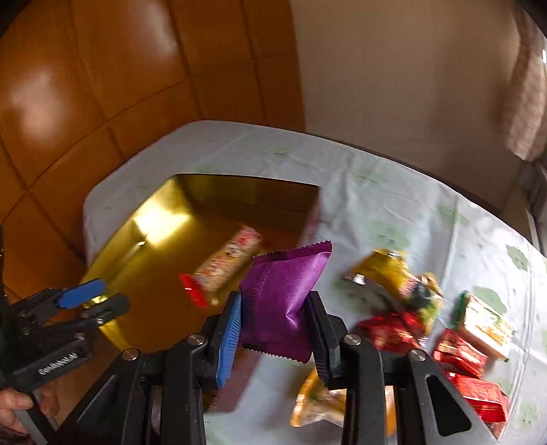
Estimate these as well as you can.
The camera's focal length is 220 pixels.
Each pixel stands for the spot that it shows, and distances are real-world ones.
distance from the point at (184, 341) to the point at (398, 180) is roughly 38.9cm
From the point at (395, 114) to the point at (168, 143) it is 112.7cm.
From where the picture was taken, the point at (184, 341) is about 7.1cm away.
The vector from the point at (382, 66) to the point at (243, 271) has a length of 123.3cm.
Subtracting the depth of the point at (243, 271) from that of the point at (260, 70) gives 73.0cm.
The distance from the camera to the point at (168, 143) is 65.6cm.
